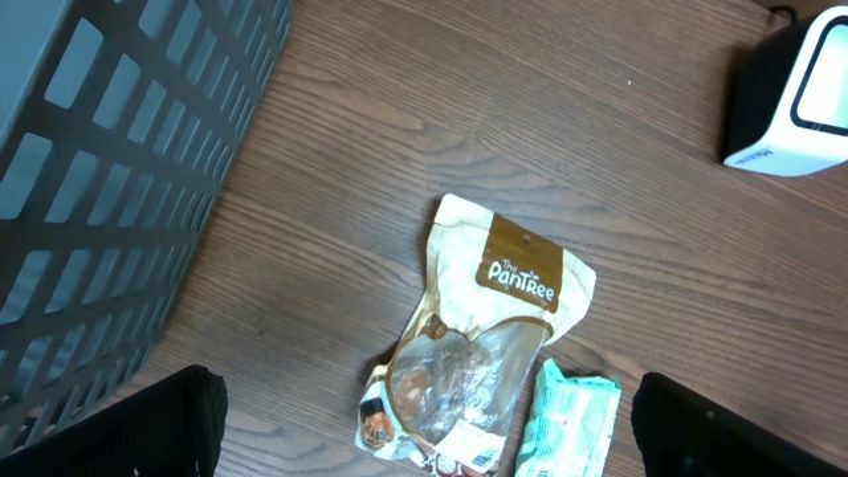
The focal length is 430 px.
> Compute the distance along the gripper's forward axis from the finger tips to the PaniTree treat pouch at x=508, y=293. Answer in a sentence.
The gripper's remaining advance to be level with the PaniTree treat pouch at x=508, y=293 is 21 cm.
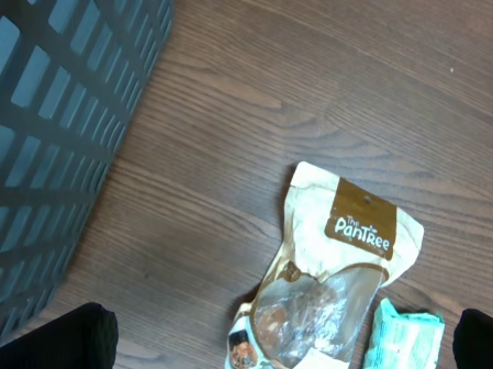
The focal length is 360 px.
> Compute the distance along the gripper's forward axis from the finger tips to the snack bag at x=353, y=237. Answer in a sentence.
The gripper's remaining advance to be level with the snack bag at x=353, y=237 is 21 cm.
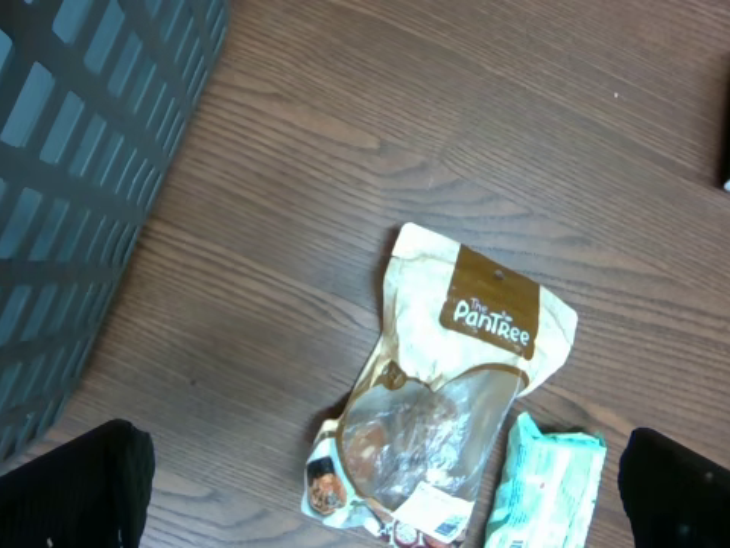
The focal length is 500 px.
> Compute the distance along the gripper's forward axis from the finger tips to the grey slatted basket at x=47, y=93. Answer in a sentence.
The gripper's remaining advance to be level with the grey slatted basket at x=47, y=93 is 10 cm.
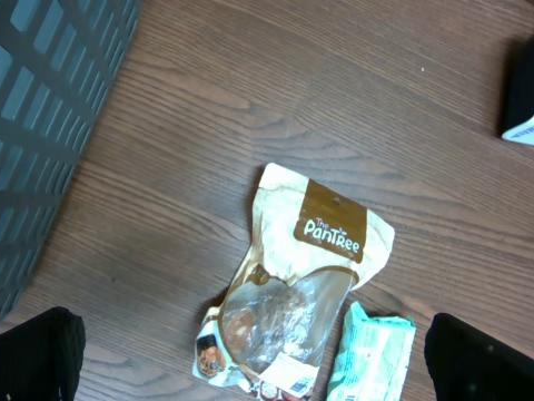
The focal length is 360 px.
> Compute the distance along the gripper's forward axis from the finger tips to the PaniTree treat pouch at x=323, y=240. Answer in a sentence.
The gripper's remaining advance to be level with the PaniTree treat pouch at x=323, y=240 is 21 cm.
